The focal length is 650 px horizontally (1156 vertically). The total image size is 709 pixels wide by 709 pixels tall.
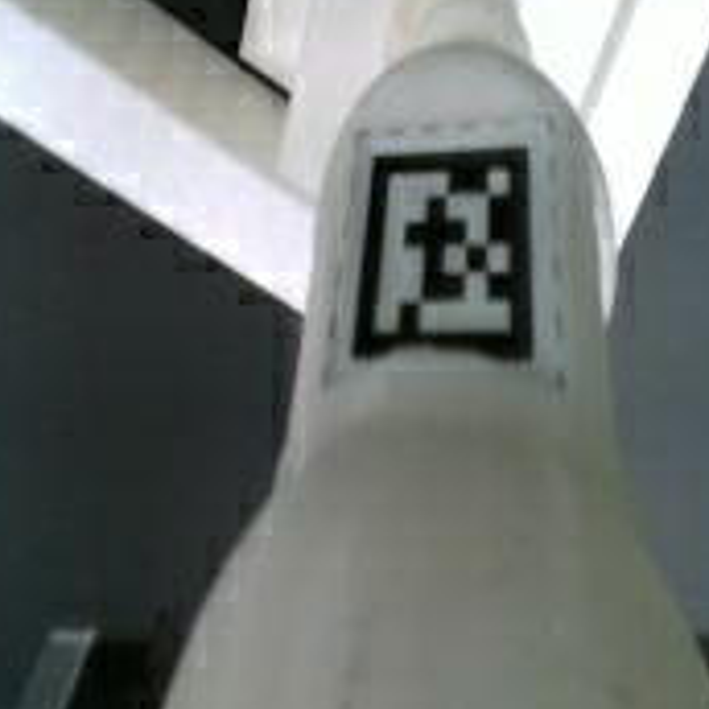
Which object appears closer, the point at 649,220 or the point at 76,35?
the point at 76,35

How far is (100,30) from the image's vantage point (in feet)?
0.618

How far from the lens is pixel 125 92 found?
184mm

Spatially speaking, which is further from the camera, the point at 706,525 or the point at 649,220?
the point at 706,525

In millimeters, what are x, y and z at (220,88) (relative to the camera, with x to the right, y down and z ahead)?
(-41, -46, 199)

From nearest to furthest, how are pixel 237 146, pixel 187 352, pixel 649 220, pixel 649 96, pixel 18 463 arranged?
pixel 649 96, pixel 237 146, pixel 649 220, pixel 187 352, pixel 18 463

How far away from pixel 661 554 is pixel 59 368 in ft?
0.795

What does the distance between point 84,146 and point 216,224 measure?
0.126 ft

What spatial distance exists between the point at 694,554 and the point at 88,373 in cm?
24.4

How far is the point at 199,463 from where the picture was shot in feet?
0.868

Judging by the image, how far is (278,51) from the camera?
0.636ft

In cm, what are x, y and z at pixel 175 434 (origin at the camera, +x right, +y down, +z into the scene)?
(-7.1, 1.8, 26.0)

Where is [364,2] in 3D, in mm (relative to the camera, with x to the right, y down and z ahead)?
(2, -41, 133)

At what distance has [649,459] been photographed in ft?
0.817

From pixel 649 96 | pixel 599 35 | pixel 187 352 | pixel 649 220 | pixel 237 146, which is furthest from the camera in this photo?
pixel 187 352

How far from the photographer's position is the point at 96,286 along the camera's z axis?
0.239 meters

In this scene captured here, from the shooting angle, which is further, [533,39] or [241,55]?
[241,55]

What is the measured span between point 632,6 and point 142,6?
0.461ft

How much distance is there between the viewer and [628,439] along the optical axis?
0.808ft

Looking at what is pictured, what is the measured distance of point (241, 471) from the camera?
26.4cm

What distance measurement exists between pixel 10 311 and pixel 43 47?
0.280ft

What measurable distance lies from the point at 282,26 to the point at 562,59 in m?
0.089

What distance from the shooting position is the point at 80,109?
0.186 meters
